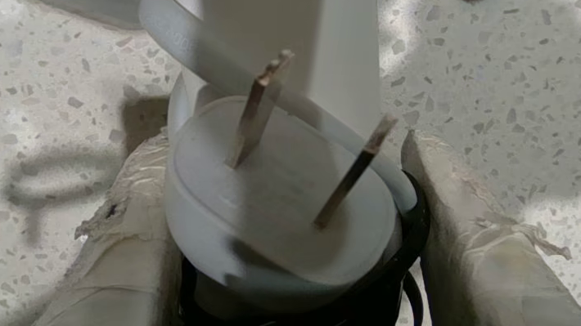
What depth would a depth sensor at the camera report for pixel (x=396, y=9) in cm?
Pixel (x=396, y=9) sits about 17.1 cm away.
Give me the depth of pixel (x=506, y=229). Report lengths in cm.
About 9.5 cm.
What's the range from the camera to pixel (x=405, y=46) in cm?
Approximately 17.6 cm.
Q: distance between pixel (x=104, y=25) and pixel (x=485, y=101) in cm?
I'd say 12.8 cm.
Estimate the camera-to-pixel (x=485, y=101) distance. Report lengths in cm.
Around 18.5 cm.
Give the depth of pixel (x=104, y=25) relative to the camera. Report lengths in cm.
The camera is 16.3 cm from pixel (x=104, y=25).
